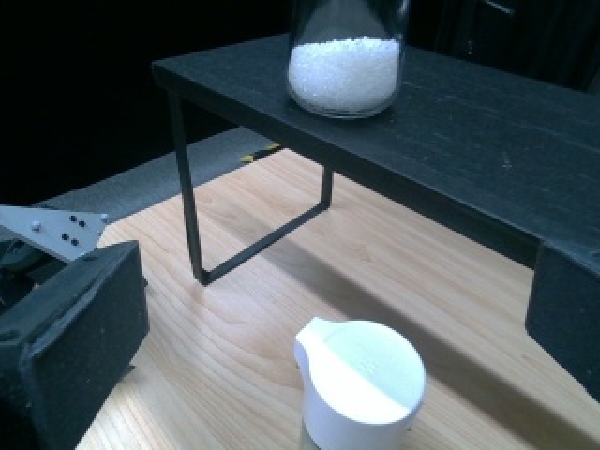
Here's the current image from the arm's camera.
Depth-wise, the spot at column 394, row 105 or the spot at column 177, row 355: which comes first?
=> The spot at column 394, row 105
the spot at column 396, row 64 vs the spot at column 111, row 128, which is further away
=> The spot at column 111, row 128
Estimate the camera's range to the white-lidded container seen at column 359, row 375. Roughly is fine. Don't use digits.
=> Twenty centimetres
The spot at column 158, row 128 vs the spot at column 434, row 417, which is nearer the lens?
=> The spot at column 434, row 417
What depth does the camera see the spot at column 525, row 109 at? Roughly is fine. Don't use digits.
=> Twenty-six centimetres
